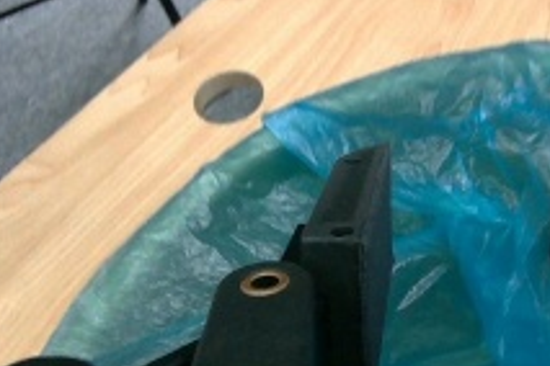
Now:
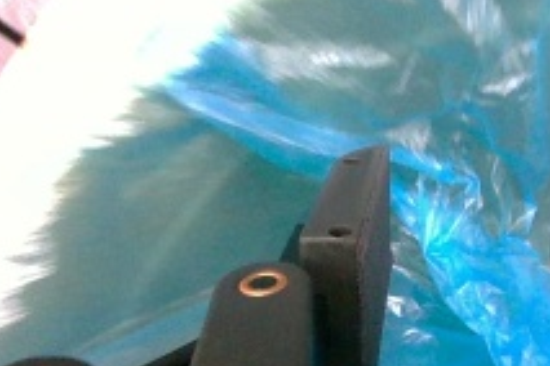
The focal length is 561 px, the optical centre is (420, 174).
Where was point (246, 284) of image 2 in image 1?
on the gripper
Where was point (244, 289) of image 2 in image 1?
on the gripper
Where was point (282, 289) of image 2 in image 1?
on the gripper
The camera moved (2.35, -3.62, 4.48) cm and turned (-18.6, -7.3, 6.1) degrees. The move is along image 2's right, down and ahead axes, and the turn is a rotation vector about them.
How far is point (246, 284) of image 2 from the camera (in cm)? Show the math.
Match in image 1: it moves with the camera, so can't triangulate
Depth by eye ≈ 7.3 cm
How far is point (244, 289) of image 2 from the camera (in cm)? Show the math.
Match in image 1: it moves with the camera, so can't triangulate
Depth by eye ≈ 7.2 cm
